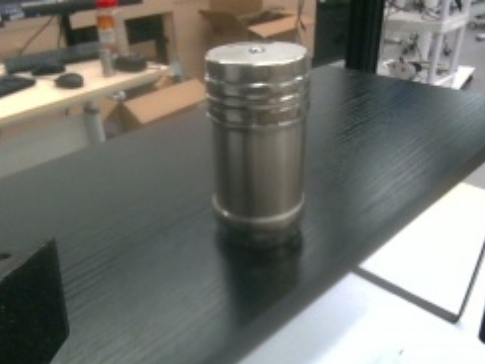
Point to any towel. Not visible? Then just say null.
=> null
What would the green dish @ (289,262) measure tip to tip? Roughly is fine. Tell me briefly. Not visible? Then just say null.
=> null
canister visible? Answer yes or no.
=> Yes
